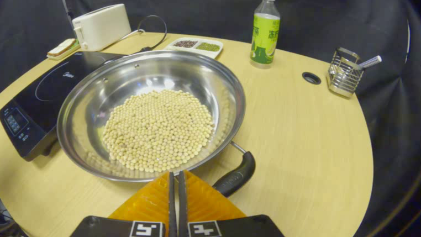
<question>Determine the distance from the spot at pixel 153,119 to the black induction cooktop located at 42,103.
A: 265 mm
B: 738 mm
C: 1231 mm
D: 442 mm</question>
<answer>A: 265 mm</answer>
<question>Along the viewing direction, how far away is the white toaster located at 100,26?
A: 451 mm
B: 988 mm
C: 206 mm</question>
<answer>A: 451 mm</answer>
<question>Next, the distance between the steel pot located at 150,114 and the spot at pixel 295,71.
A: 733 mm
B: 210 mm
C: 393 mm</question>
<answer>C: 393 mm</answer>
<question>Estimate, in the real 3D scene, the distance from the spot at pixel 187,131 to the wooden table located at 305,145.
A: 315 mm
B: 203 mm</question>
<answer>B: 203 mm</answer>
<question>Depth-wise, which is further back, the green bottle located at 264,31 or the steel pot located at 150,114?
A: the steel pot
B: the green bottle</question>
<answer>B: the green bottle</answer>
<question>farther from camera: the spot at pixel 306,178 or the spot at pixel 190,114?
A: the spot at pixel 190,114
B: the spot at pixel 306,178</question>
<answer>A: the spot at pixel 190,114</answer>
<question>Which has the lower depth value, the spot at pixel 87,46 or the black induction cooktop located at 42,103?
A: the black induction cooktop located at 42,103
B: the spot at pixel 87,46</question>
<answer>A: the black induction cooktop located at 42,103</answer>
